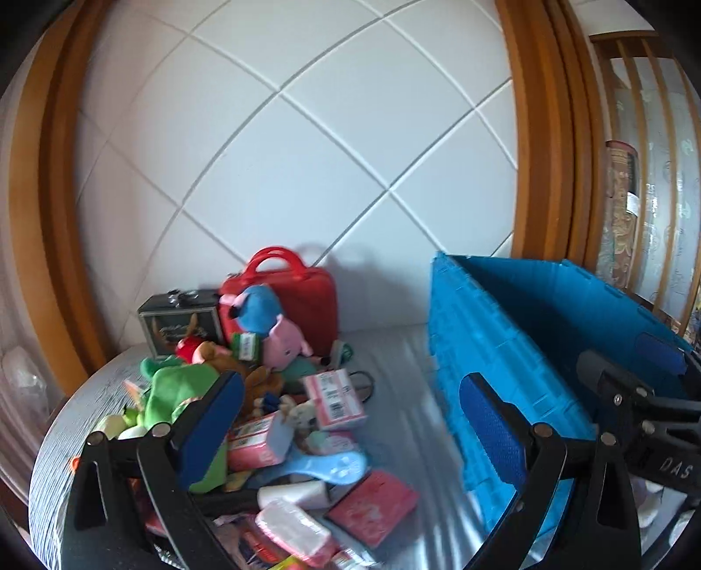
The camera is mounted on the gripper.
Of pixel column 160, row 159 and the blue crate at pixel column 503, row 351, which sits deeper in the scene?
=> pixel column 160, row 159
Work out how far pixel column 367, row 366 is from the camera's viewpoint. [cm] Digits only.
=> 67.4
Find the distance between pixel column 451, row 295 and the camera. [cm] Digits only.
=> 45.3
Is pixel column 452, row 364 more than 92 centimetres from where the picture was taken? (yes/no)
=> no
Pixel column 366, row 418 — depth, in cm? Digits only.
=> 44.4
